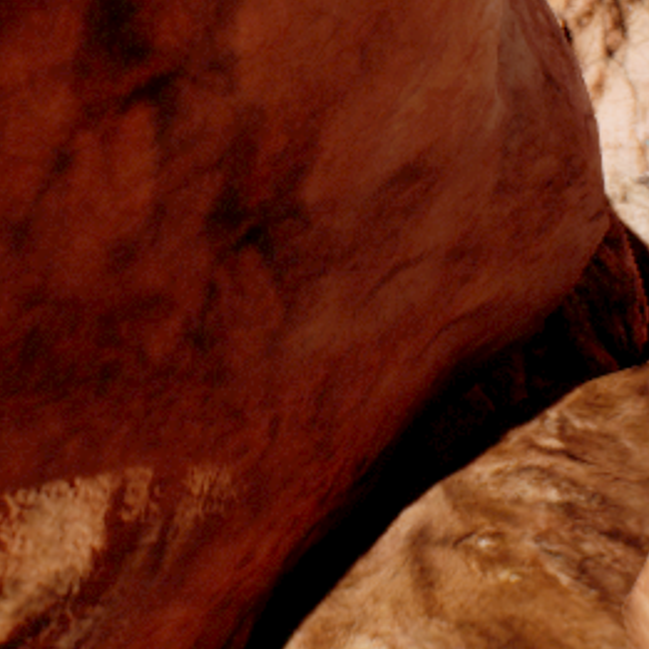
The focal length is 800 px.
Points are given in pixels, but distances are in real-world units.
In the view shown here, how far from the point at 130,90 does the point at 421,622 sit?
186 inches

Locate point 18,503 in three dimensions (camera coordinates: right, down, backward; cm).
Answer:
(-156, 86, -433)

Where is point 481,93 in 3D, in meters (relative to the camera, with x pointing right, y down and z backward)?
(1.15, -1.70, -5.62)

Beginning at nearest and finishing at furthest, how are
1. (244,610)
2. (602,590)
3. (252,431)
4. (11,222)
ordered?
(11,222)
(252,431)
(602,590)
(244,610)

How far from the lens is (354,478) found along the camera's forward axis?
7318 mm

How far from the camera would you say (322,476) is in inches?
257

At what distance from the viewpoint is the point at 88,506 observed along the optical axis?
15.1ft

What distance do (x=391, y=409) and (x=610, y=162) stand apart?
1691 cm

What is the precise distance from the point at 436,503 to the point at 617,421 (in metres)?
1.98

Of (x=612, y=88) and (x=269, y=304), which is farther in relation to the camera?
(x=612, y=88)

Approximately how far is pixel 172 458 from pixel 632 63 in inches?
843

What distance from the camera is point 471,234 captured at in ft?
22.5

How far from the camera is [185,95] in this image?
3427 millimetres

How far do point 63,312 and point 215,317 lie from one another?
3.30 ft

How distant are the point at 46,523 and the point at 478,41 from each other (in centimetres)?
390

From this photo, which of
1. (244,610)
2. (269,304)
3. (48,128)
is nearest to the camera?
(48,128)

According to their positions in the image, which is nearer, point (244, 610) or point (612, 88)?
point (244, 610)

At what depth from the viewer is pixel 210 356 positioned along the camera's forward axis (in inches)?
188

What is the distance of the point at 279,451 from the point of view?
18.6ft

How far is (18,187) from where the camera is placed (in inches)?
124

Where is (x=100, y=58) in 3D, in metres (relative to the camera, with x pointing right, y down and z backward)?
(-0.88, -1.04, -2.95)

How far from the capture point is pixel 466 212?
6598 millimetres
